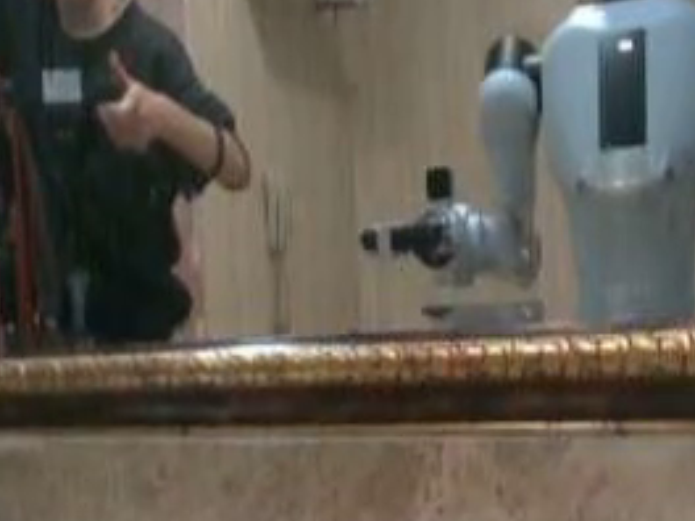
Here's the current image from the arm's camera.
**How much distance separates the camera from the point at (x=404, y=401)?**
0.613 m.

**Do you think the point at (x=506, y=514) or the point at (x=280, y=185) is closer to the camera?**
The point at (x=506, y=514).

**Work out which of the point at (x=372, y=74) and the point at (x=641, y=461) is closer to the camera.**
The point at (x=641, y=461).

